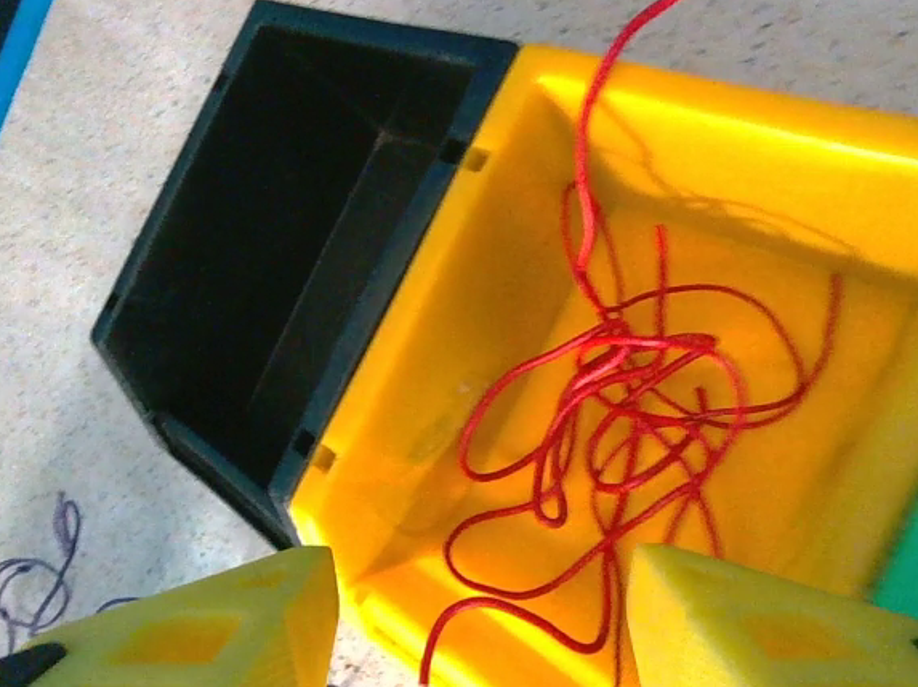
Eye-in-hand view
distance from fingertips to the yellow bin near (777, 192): 4.8in
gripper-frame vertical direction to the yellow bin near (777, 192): up
